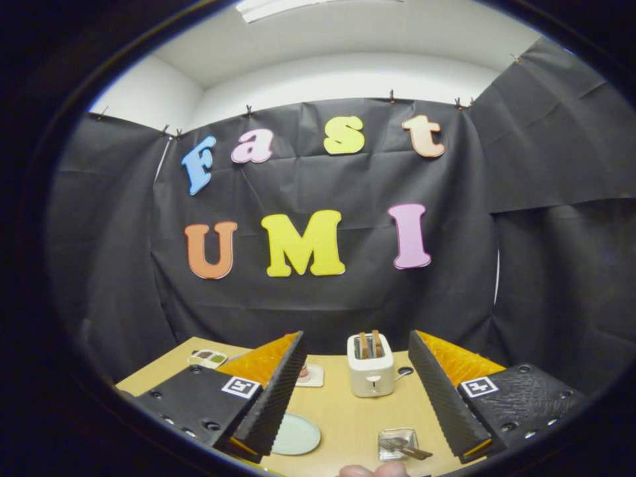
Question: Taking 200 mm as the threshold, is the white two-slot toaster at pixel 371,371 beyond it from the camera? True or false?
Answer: True.

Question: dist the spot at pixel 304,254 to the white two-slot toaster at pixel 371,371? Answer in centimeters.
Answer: Approximately 60.0 cm.

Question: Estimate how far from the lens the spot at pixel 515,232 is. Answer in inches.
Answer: Close to 20.8 in.

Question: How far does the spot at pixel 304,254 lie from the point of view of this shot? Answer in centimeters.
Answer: I'd say 90.9 cm.

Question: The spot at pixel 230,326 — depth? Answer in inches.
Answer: It's 36.4 in away.

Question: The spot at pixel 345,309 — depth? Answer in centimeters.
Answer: That's 85.0 cm.

